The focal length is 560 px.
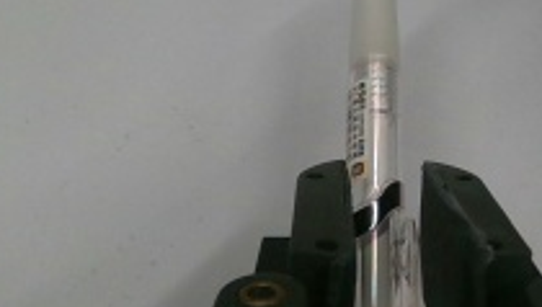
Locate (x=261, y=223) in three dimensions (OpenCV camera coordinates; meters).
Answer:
(-0.002, 0.018, 0.144)

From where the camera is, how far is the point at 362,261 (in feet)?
0.29

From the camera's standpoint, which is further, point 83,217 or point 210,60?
point 210,60

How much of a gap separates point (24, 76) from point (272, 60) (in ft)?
0.23

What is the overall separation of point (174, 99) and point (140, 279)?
0.06 meters

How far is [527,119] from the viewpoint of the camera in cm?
16.4

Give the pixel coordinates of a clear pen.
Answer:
(375, 91)

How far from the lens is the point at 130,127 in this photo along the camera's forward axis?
16.1 centimetres

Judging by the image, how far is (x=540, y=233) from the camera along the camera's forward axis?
0.465 ft

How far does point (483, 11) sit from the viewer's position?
0.624ft

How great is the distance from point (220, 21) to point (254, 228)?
7.4cm

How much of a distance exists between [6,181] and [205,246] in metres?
0.05

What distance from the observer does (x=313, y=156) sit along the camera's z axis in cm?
15.6

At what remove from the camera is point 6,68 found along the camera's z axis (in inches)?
6.78

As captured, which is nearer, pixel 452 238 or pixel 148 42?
pixel 452 238

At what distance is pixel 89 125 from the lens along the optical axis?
161mm

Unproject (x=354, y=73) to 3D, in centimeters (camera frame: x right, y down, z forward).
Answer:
(1.7, -1.6, 11.1)

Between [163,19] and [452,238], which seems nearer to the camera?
[452,238]
